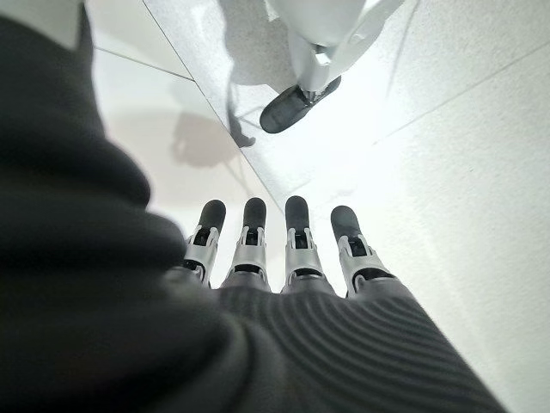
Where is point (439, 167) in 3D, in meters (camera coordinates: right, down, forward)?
(0.387, -0.085, 0.529)

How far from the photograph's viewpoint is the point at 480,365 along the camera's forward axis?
64.3 cm

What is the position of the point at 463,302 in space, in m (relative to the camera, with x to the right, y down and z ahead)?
(0.504, 0.225, 0.607)

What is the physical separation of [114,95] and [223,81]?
1.134 feet

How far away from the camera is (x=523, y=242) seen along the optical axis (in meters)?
0.539

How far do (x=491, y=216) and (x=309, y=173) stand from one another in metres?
0.391

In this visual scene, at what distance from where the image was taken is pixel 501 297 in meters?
0.585

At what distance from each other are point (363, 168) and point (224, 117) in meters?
0.324

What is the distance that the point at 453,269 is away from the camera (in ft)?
1.932

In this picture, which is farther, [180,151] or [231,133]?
[231,133]

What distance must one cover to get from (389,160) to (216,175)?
1.239 feet

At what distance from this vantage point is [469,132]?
500 mm

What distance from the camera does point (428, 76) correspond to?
0.486 m

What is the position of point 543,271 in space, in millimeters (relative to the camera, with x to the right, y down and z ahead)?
(644, 140, 547)

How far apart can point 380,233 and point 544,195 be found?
1.055 ft

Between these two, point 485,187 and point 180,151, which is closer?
point 180,151

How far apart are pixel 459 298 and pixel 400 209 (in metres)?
0.272

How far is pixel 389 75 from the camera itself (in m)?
0.498

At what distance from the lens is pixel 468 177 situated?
524mm

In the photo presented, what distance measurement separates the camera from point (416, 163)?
1.753 feet
